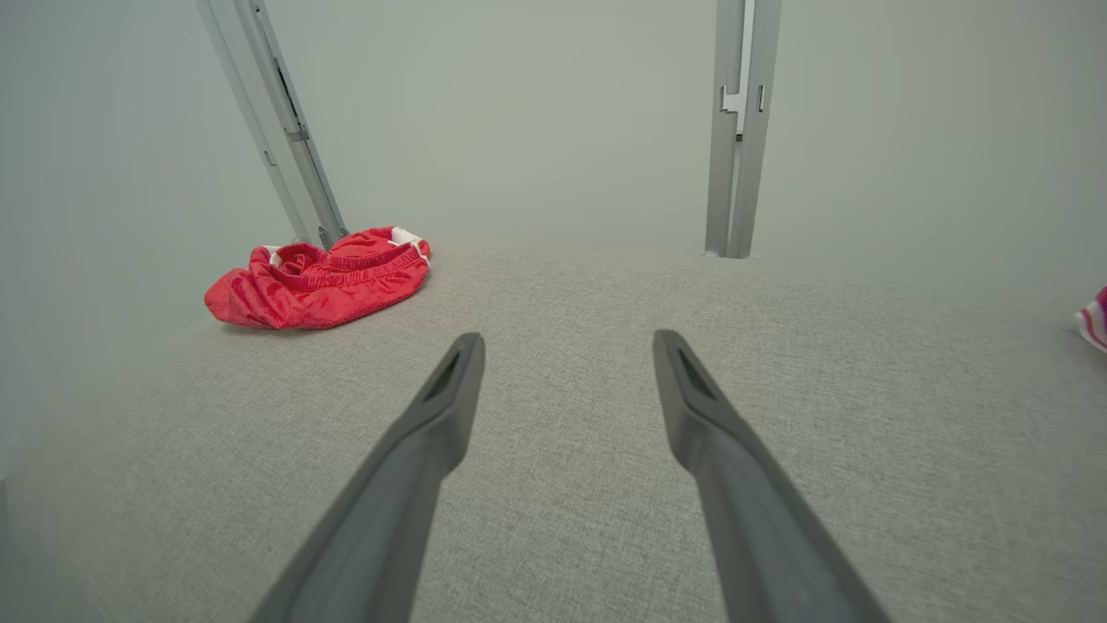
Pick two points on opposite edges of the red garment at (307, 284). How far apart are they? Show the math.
Actual size ≈ 23.3 cm
Endpoints: (205, 301), (428, 266)
Size in the image = √((428 - 205)² + (301 - 266)²) = 226 px
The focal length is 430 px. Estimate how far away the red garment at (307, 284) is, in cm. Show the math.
Distance = focal length · actual size / size in the image = 430 · 23.3 / 226 = 44.3 cm
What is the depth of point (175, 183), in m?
0.878
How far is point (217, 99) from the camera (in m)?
0.920
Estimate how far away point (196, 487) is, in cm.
27.3
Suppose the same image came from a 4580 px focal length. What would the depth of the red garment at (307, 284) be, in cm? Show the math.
Distance = focal length · actual size / size in the image = 4580 · 23.3 / 226 = 472.2 cm
